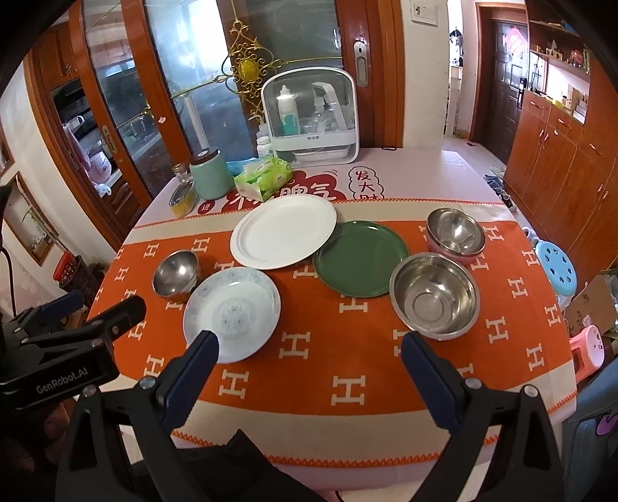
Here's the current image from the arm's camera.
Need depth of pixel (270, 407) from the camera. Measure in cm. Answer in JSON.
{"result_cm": 28.8}
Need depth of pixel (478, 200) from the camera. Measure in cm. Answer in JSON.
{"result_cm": 49.7}
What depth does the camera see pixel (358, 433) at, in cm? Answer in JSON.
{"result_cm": 25.2}
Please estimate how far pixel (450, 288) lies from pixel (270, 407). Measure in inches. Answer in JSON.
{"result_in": 13.4}
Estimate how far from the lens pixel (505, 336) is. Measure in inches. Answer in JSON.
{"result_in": 11.3}
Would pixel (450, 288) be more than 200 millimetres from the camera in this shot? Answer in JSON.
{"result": true}
